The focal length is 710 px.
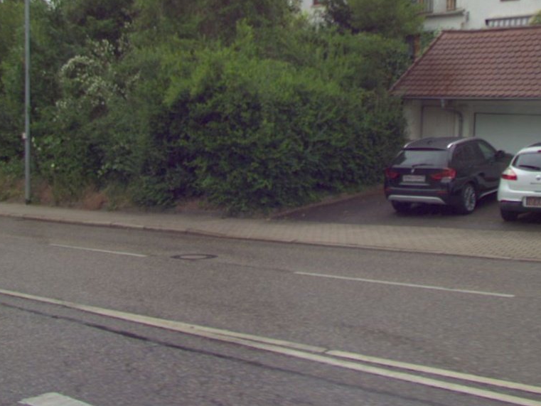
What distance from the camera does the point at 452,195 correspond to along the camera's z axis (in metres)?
14.9

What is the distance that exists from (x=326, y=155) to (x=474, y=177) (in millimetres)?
3994

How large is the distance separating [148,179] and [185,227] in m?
3.99

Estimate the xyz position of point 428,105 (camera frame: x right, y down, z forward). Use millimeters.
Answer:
(4494, -2737, 20484)

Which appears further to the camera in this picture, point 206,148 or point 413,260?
point 206,148

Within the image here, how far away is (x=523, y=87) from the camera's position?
57.3 feet

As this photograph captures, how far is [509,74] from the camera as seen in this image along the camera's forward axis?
17.9m

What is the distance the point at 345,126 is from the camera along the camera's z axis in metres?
18.1

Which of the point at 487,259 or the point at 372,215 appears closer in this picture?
the point at 487,259

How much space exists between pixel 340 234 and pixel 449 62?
7677mm

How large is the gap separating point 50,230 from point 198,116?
450 centimetres

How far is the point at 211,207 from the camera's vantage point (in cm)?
1799

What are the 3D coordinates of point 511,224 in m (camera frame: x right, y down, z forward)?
(4.55, 0.37, 13.83)

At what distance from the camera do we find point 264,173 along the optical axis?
17103 mm

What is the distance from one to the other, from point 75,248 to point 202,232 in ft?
11.3

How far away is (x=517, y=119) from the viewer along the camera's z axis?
18.8m

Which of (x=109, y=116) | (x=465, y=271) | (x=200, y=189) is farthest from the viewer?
(x=109, y=116)

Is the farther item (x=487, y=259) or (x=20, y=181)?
(x=20, y=181)

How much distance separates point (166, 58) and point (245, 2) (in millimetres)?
4543

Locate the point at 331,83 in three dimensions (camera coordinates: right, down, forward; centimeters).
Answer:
(154, -296, 1802)

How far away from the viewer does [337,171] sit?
18.6m

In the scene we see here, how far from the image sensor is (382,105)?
19028mm

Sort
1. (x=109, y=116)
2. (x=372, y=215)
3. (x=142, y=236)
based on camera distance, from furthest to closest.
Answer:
(x=109, y=116), (x=372, y=215), (x=142, y=236)
